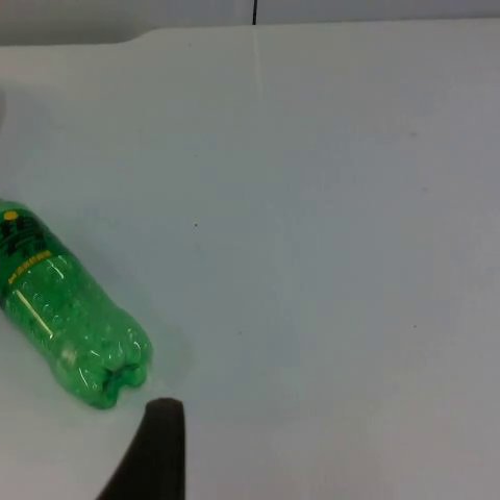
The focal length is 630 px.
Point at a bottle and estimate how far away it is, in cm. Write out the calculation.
Position in the image: (96, 349)
Edge pixels: (6, 315), (71, 253)
Span in the image = sqrt((71 - 6)^2 + (315 - 253)^2) = 90 px
True span ≈ 6.3 cm
Depth = focal length * true span / span in the image = 630 * 6.3 / 90 = 44.1 cm
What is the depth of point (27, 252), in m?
0.445
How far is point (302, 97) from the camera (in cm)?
63.5
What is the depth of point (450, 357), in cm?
44.0
